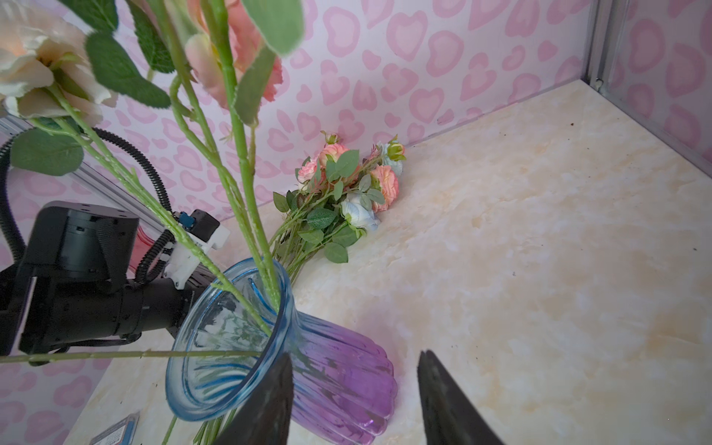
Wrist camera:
Input: Which is true of the vase compared with the pink rose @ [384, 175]: it is farther from the camera, or it is closer to the camera?
a. farther b. closer
Output: b
Input: Down or up in the picture: which way must the vase go to end up at the pink rose?
a. down b. up
Output: b
Input: Hey, if someone wanted to slide the pink rose so it lines up with the gripper, would they push it right or left in the photo?
a. right b. left
Output: b
